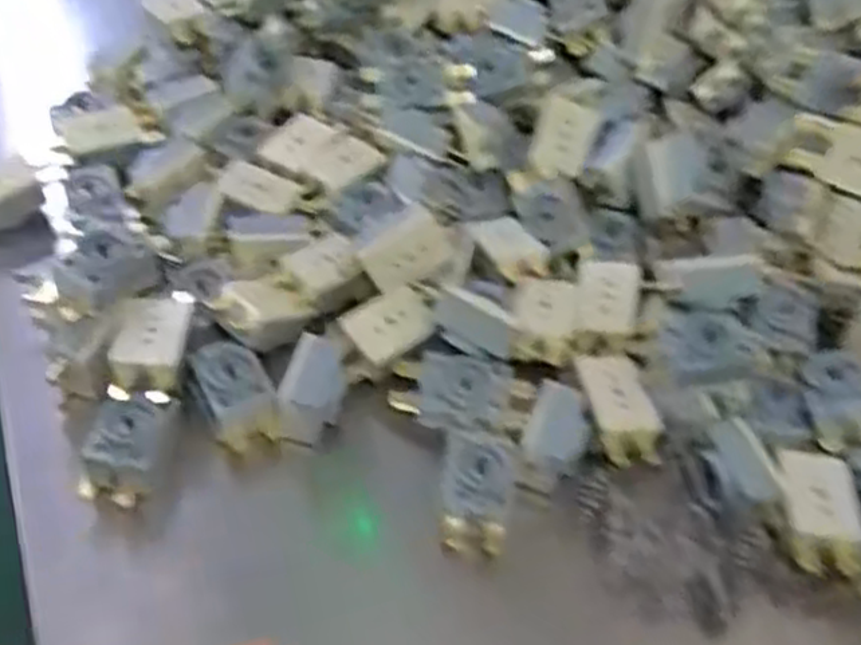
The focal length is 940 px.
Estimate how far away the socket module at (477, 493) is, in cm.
36.4
